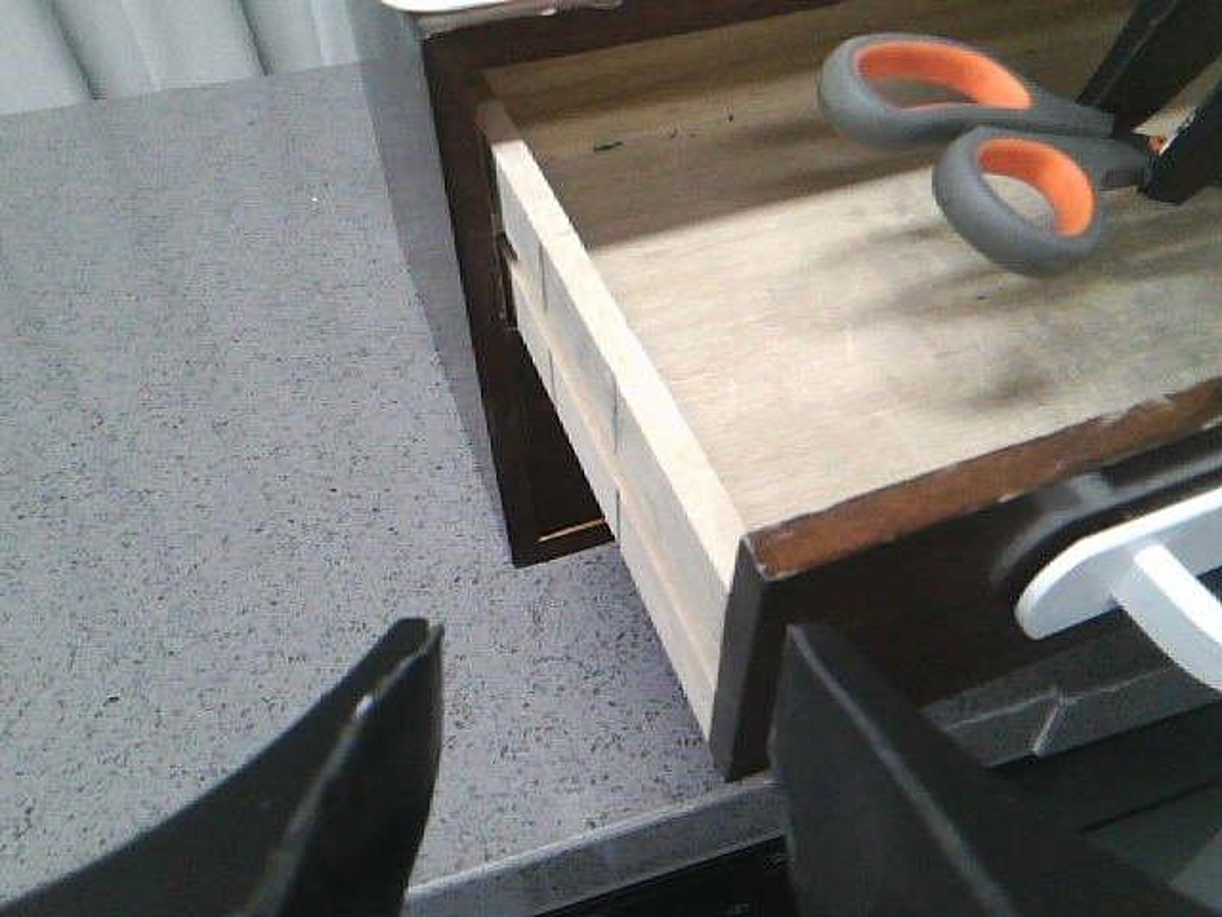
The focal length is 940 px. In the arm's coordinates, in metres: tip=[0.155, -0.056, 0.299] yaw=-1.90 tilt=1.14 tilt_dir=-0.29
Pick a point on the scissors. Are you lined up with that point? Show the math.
Scissors: pixel (1075, 151)
Going straight down, the gripper lands: below the picture
Gap right in the picture ≈ 0.118 m
Gap up in the picture ≈ 0.165 m
Picture right, in the arm's axes = (cos(yaw), sin(yaw)) = (cos(-1.90), sin(-1.90)) = (-0.323, -0.946)
Picture up, in the arm's axes = (-sin(yaw), cos(yaw)) = (0.946, -0.323)
Move = gap right * picture right + gap up * picture up = 0.118 * (-0.323, -0.946) + 0.165 * (0.946, -0.323) = (0.118, -0.165) m
Target = tip + move = (0.155, -0.056) + (0.118, -0.165) = (0.273, -0.221) m
Length of the move = sqrt(0.118^2 + (-0.165)^2) = 0.203 m
Lined up (within 0.02 m)? 0.203 >= 0.02, so no
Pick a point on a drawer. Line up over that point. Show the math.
Drawer: pixel (850, 425)
Going straight down, the gripper lands: below the picture
Gap right in the picture ≈ 0.060 m
Gap up in the picture ≈ 0.123 m
Picture right, in the arm's axes = (cos(yaw), sin(yaw)) = (cos(-1.90), sin(-1.90)) = (-0.323, -0.946)
Picture up, in the arm's axes = (-sin(yaw), cos(yaw)) = (0.946, -0.323)
Move = gap right * picture right + gap up * picture up = 0.060 * (-0.323, -0.946) + 0.123 * (0.946, -0.323) = (0.097, -0.096) m
Target = tip + move = (0.155, -0.056) + (0.097, -0.096) = (0.252, -0.152) m
Length of the move = sqrt(0.097^2 + (-0.096)^2) = 0.136 m
Already lined up (within 0.02 m)? 0.136 >= 0.02, so no
